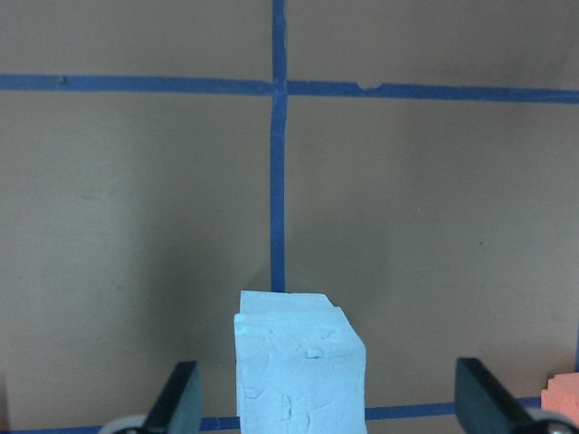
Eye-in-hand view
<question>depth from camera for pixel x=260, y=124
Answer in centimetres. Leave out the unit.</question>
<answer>32.2</answer>
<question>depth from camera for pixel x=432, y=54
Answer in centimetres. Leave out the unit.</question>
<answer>33.0</answer>
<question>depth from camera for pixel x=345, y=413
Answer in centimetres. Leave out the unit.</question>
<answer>24.0</answer>
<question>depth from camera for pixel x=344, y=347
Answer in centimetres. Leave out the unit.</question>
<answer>24.4</answer>
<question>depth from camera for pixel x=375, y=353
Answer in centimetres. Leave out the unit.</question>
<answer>35.6</answer>
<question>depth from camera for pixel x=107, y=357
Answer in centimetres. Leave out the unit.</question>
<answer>33.1</answer>
